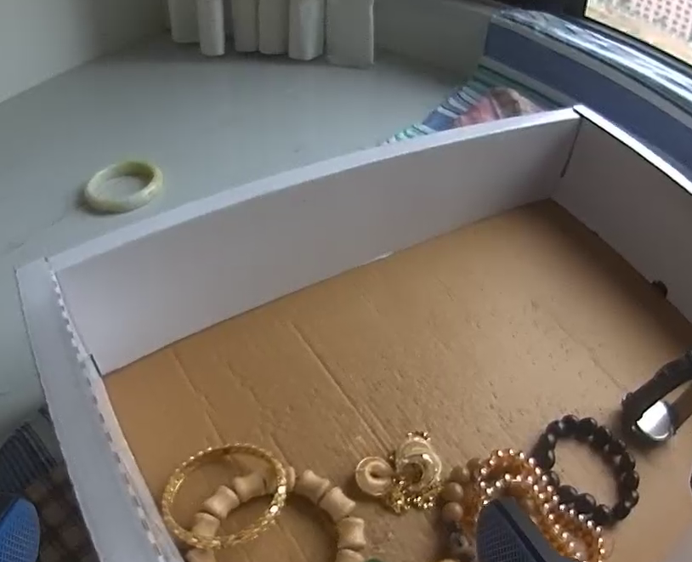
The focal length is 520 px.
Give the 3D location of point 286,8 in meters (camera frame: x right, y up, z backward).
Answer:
(-0.071, 0.404, -0.697)

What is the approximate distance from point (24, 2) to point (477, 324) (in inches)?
29.90

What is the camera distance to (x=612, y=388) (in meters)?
0.34

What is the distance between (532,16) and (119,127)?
23.00 inches

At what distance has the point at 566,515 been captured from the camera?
0.827 feet

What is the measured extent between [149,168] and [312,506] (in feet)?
1.18

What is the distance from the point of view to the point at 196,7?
0.71 metres

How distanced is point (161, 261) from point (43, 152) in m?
0.37

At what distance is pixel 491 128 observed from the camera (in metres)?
0.39

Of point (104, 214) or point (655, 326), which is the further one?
point (104, 214)

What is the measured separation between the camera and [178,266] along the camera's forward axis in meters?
0.29

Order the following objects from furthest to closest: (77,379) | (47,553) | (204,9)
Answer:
(204,9) → (47,553) → (77,379)

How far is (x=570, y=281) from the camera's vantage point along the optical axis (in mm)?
416

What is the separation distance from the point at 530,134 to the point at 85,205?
406 mm

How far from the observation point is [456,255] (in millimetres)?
419

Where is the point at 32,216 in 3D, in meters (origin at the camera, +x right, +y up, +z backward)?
(-0.294, 0.071, -0.435)

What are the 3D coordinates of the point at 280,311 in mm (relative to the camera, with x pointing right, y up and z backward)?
(-45, -21, -356)

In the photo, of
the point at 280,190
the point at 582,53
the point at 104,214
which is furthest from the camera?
the point at 582,53

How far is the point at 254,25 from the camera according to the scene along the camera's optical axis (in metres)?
0.73

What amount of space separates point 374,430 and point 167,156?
1.211ft

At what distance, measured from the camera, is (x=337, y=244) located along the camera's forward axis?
1.197 feet

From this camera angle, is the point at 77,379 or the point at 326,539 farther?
the point at 326,539

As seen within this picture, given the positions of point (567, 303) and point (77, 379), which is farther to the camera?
point (567, 303)
